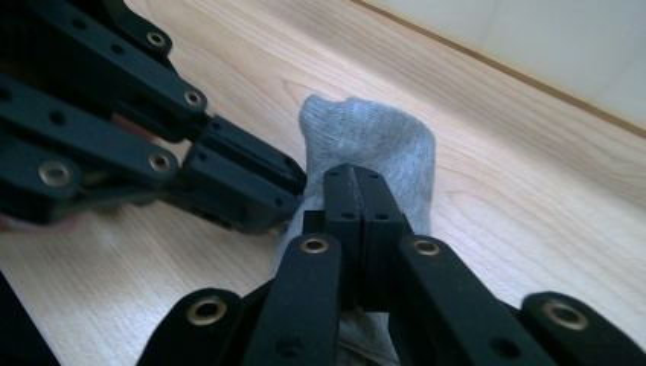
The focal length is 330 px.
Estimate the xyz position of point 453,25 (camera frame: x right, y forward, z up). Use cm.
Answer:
(6.7, 16.9, 8.1)

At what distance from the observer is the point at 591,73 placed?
14.2 centimetres

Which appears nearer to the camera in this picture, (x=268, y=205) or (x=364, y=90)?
(x=268, y=205)

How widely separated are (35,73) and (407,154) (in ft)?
0.354

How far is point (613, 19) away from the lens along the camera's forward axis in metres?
0.124

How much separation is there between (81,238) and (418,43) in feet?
0.610

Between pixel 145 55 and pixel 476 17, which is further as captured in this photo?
pixel 476 17

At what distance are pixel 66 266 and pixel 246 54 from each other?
0.424ft

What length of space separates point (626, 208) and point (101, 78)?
193 millimetres

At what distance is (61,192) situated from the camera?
7.0 centimetres

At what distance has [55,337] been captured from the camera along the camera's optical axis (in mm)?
111

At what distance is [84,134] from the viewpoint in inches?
2.98

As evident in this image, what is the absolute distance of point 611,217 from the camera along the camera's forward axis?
13.0 centimetres

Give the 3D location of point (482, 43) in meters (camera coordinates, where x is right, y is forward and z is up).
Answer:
(0.080, 0.166, 0.070)

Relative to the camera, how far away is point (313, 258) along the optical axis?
0.209 feet

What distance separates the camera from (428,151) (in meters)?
0.096
